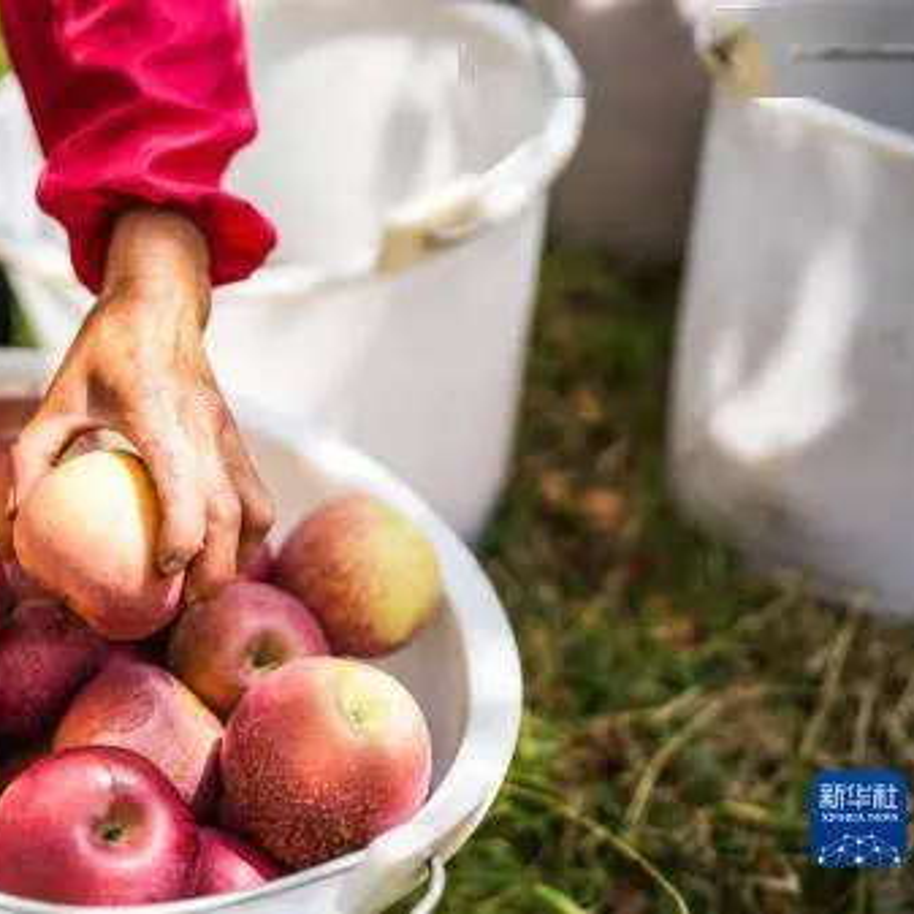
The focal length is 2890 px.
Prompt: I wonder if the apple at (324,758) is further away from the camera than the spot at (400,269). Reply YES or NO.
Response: NO

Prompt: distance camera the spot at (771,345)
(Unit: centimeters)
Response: The camera is 141.8 centimeters from the spot at (771,345).

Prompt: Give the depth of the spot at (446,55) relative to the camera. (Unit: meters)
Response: 1.505 meters from the camera.

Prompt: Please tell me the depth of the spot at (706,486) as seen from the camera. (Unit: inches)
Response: It's 59.1 inches away.

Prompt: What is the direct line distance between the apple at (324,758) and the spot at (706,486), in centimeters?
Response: ~55.0 centimeters

